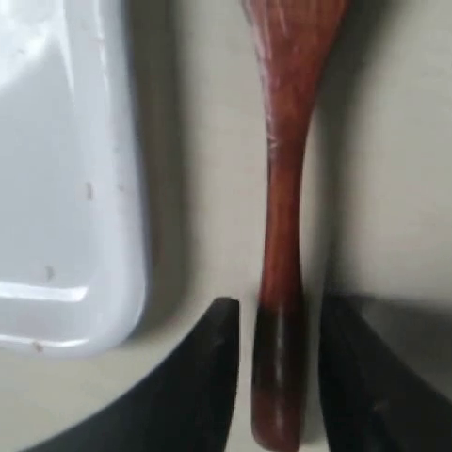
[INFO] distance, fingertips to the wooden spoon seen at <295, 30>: 7.2 cm
